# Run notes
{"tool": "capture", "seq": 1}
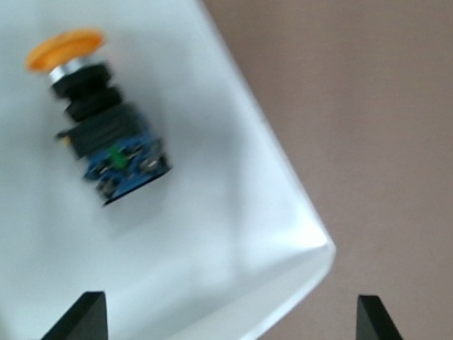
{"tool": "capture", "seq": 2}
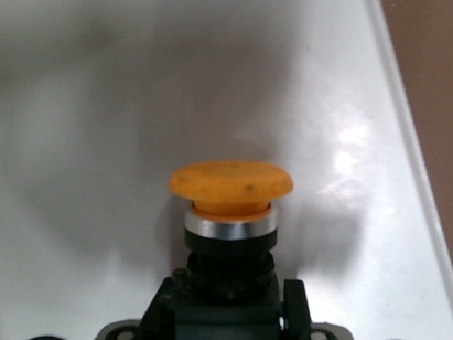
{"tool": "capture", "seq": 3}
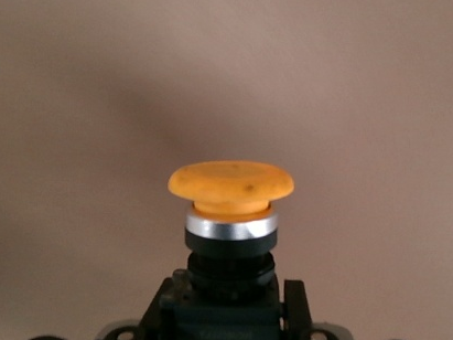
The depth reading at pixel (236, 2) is 375 millimetres.
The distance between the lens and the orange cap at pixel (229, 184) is 140 millimetres.
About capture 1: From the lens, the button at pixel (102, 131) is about 207 millimetres away.
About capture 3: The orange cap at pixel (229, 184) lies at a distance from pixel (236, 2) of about 282 millimetres.
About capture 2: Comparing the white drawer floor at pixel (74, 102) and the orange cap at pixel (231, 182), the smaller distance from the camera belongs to the orange cap.
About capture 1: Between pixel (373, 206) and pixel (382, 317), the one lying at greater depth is pixel (373, 206).
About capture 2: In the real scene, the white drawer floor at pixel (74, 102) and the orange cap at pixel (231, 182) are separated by 75 millimetres, point to point.
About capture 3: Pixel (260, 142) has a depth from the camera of 411 millimetres.
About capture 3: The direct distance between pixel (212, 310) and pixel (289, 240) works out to 315 millimetres.
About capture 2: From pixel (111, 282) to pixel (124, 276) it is 5 millimetres.
